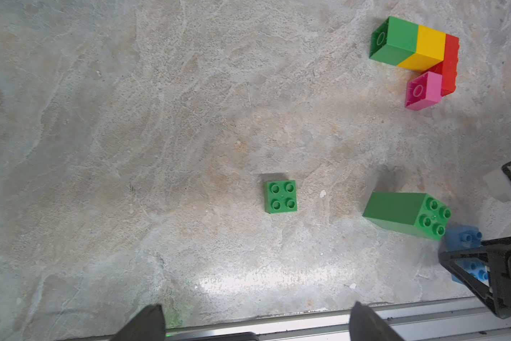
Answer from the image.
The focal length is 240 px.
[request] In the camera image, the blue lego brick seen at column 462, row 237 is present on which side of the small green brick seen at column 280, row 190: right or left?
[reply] Right
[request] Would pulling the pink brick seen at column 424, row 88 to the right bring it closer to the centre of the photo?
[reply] No
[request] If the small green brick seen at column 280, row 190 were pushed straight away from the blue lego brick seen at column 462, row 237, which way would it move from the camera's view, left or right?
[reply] Left
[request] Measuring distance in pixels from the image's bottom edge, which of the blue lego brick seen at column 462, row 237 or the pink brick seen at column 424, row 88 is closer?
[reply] The blue lego brick
